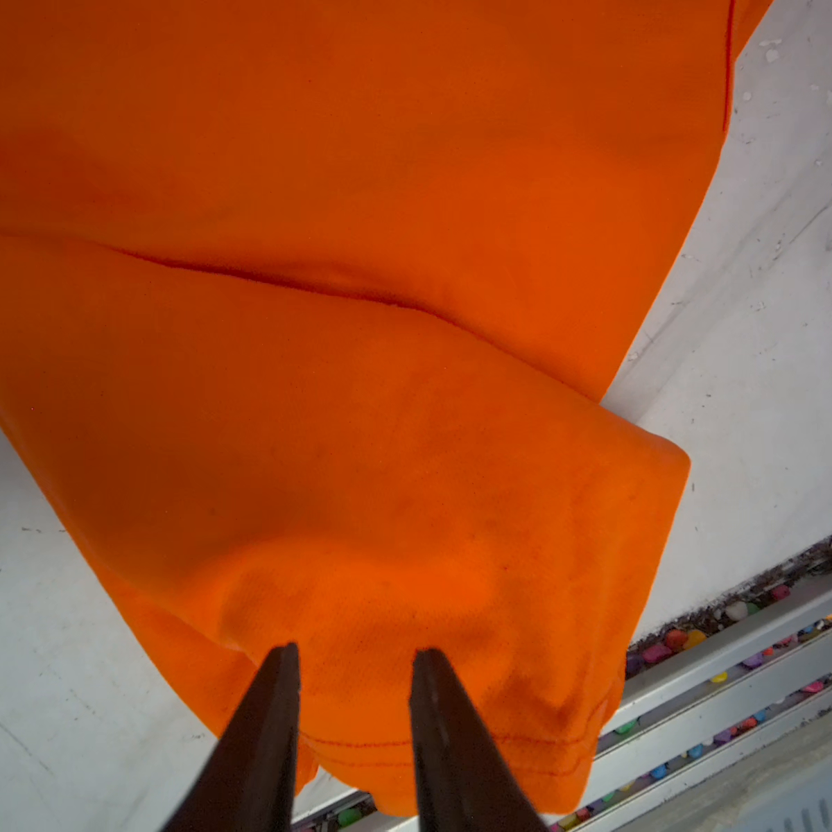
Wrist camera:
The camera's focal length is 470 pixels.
(1) In the photo, does the orange t-shirt located at (283, 247) appear to the left of the hand? (yes/no)
Solution: Yes
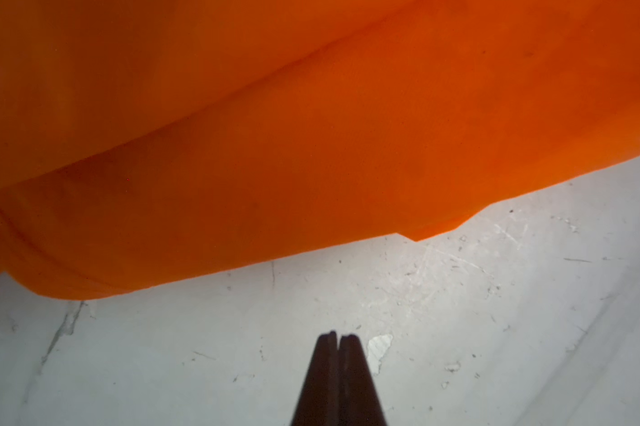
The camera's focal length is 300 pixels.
(2) In the photo, does the cloth located at (212, 92) appear to the left of the hand? (yes/no)
Solution: Yes
